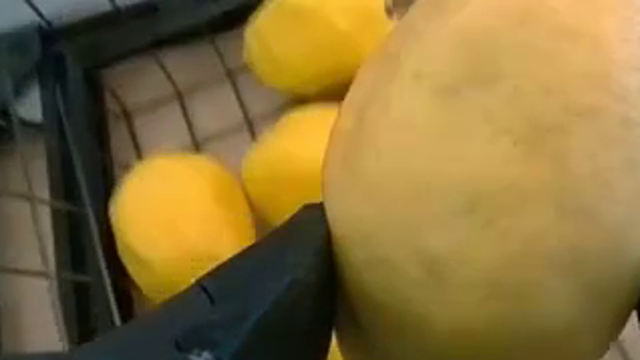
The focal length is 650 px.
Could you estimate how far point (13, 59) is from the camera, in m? About 0.311 m
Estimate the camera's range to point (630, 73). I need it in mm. About 77 mm
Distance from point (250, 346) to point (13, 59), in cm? About 28.3 cm
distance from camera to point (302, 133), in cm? About 24.3 cm
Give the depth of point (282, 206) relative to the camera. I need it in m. About 0.247 m
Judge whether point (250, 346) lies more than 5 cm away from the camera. Yes
